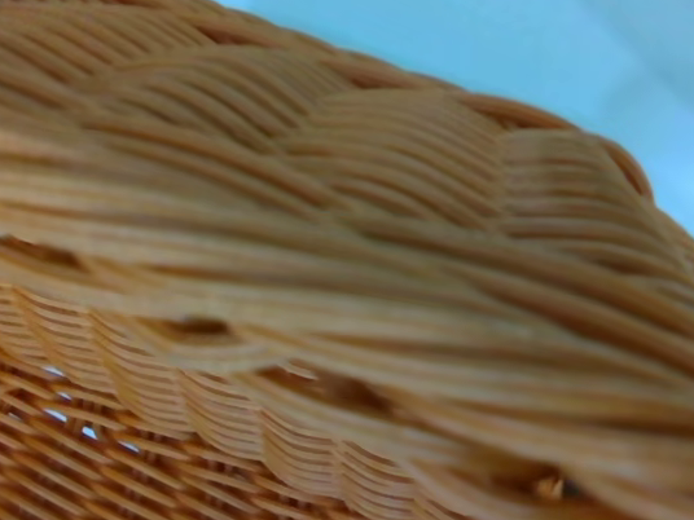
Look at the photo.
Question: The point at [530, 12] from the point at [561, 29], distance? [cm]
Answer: Roughly 1.4 cm in a straight line.

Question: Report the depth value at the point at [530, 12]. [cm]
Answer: Its depth is about 29.5 cm.

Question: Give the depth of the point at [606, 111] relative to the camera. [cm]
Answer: Estimated at 28.5 cm.

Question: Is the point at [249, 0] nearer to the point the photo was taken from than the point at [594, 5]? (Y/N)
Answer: N.

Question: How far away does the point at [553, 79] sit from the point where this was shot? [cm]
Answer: Around 29.7 cm.

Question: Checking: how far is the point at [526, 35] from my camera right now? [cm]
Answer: Maybe 29.9 cm.

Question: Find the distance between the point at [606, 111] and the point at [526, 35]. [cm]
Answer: roughly 4.3 cm

